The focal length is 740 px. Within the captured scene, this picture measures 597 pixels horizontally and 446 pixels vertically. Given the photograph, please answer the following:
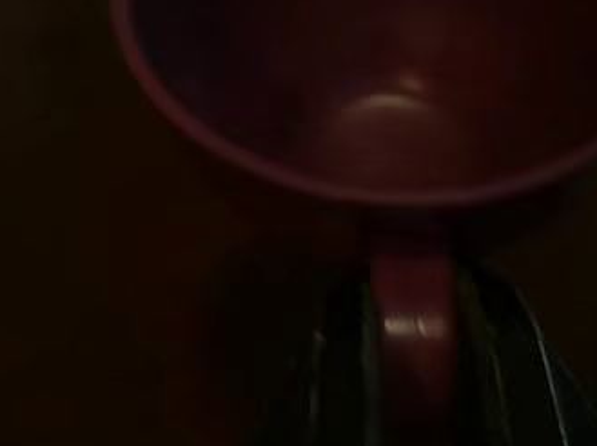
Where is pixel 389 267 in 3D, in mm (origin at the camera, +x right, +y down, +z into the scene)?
(12, 6, 99)

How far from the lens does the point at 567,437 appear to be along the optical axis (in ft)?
0.241

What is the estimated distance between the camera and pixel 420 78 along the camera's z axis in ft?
0.567

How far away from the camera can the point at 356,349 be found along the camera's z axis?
0.086 m

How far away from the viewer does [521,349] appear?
0.084 m

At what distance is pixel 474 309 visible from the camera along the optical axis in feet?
0.300

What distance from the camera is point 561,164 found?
0.307 feet

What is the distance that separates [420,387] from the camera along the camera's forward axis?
9.3 cm

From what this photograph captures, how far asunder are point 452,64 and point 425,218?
3.25 inches

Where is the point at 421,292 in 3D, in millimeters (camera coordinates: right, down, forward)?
(16, 9, 96)

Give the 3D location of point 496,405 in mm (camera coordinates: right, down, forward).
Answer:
(21, 19, 76)

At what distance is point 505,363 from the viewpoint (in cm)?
8.2

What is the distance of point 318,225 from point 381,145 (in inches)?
2.67

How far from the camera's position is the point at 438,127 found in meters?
0.169
